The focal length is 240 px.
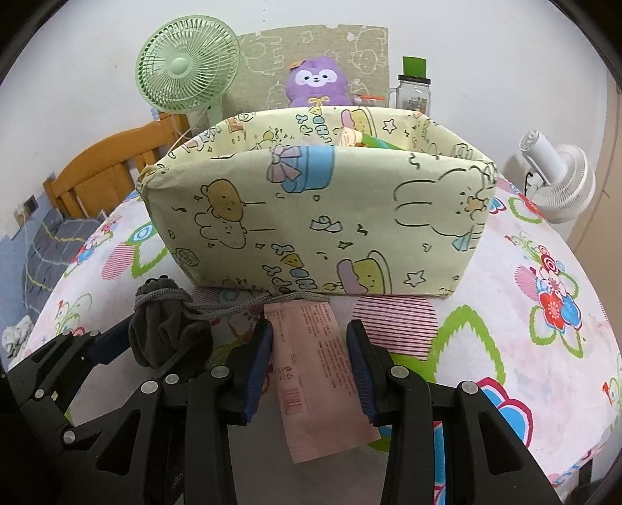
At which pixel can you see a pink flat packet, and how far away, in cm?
[311, 369], 11.3 cm

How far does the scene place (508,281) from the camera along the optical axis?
155mm

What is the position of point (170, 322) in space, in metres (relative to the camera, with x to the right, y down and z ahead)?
(-0.083, 0.034, 0.123)

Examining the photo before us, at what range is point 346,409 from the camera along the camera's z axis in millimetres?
97

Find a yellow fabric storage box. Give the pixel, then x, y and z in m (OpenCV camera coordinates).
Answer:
(318, 218), at (0.005, -0.023, 0.115)

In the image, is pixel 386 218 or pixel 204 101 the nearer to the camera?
pixel 386 218

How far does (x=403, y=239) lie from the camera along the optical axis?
0.387ft

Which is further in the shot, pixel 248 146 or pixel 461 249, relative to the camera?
pixel 248 146

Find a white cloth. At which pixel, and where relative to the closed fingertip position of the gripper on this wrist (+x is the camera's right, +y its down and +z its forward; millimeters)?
(505,330), offset (142, 11, -3)

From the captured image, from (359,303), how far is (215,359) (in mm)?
102

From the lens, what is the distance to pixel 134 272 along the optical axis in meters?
0.204

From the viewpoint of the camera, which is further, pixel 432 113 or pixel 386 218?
pixel 432 113

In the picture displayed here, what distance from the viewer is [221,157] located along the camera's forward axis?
0.097 metres

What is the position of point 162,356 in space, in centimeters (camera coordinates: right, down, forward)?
(-8.8, 5.4, 11.7)

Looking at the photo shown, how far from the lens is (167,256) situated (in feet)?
0.706

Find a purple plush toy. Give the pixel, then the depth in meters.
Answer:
(316, 80), 0.408 meters

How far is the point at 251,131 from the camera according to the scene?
0.220 meters

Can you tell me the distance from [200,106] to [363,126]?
36.9 centimetres

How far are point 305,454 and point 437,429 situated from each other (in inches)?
2.66

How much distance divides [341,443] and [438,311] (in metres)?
0.108

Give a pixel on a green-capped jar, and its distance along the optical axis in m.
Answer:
[413,89], 0.368 m

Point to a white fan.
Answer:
(559, 183)

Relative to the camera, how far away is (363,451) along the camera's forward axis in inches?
3.68
